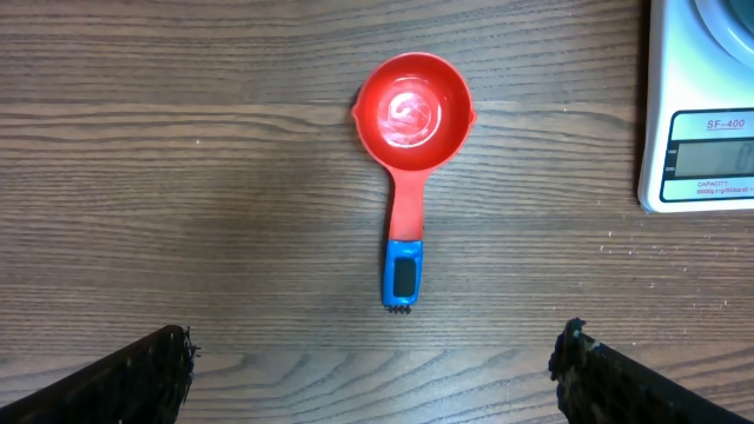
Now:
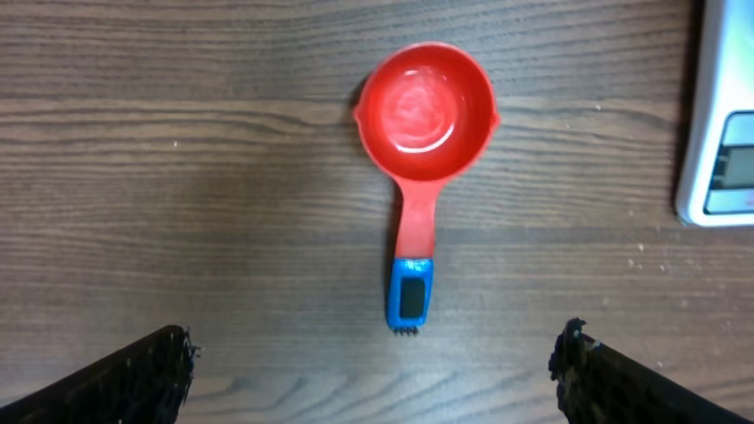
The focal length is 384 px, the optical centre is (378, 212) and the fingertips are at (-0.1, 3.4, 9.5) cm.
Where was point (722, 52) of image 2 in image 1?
[665, 61]
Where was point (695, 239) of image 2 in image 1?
[657, 226]
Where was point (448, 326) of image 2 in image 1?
[438, 306]
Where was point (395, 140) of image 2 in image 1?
[388, 137]
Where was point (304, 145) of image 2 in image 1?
[310, 142]
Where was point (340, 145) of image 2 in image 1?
[341, 142]
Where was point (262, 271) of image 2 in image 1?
[270, 254]
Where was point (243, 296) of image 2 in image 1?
[253, 277]
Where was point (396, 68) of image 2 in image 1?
[387, 76]
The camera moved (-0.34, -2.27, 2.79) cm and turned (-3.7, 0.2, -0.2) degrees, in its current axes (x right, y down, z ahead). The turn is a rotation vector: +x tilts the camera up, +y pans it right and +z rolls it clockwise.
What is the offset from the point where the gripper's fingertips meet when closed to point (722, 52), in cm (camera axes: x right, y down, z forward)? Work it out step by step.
In image 1: (665, 61)
Lens distortion: small
Corrected for the turn = (665, 61) rotated by (3.7, -0.2, 0.2) degrees = (672, 33)
Parallax in x = 672 − 722 = -50 px
Pixels from centre = 672 − 378 = 294 px
Depth = (focal length × move right − pixels from centre × move ahead) ÷ parallax = (384 × (-0.34) − 294 × 2.79) ÷ (-50) = (-130.56 − 820.26) ÷ (-50) = -950.82 ÷ (-50) = 19.0 cm
Right of the camera ≈ 17.2 cm
Down from the camera ≈ -8.0 cm
Offset = (right, down, depth) − fingertips = (17.2, -8.0, 19.0) − (-0.1, 3.4, 9.5) = (17.3, -11.4, 9.5) cm
Would closing now pinch that exact spot? no
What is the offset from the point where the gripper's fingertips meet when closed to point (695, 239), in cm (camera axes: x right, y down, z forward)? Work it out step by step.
In image 1: (657, 226)
Lens distortion: small
Corrected for the turn = (657, 226) rotated by (3.7, -0.2, 0.2) degrees = (655, 202)
Parallax in x = 655 − 695 = -40 px
Pixels from centre = 655 − 378 = 277 px
Depth = (focal length × move right − pixels from centre × move ahead) ÷ parallax = (384 × (-0.34) − 277 × 2.79) ÷ (-40) = (-130.56 − 772.83) ÷ (-40) = -903.39 ÷ (-40) = 22.6 cm
Right of the camera ≈ 18.9 cm
Down from the camera ≈ 1.6 cm
Offset = (right, down, depth) − fingertips = (18.9, 1.6, 22.6) − (-0.1, 3.4, 9.5) = (19.0, -1.8, 13.1) cm
Would closing now pinch that exact spot? no
